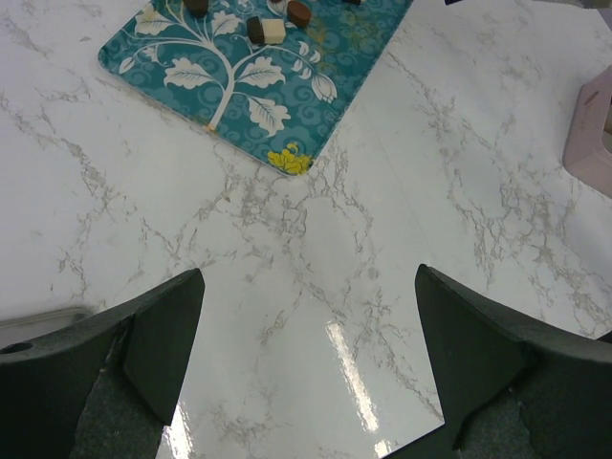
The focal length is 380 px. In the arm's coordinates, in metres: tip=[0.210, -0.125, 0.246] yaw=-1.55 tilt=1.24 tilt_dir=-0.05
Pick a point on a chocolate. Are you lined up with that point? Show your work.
Chocolate: pixel (300, 16)
Where the gripper would land if it went straight down: (262, 331)
Error right in the picture ≈ 0.032 m
Error up in the picture ≈ 0.383 m
Picture right, in the arm's axes = (cos(yaw), sin(yaw)) = (cos(-1.55), sin(-1.55)) = (0.021, -1.000)
Picture up, in the arm's axes = (-sin(yaw), cos(yaw)) = (1.000, 0.021)
Move = error right × picture right + error up × picture up = 0.032 × (0.021, -1.000) + 0.383 × (1.000, 0.021) = (0.384, -0.024) m
Target = tip + move = (0.210, -0.125) + (0.384, -0.024) = (0.594, -0.149) m
Length of the move = √(0.384² + (-0.024)²) = 0.385 m
Lined up (within 0.02 m)? 0.385 ≥ 0.02, so no
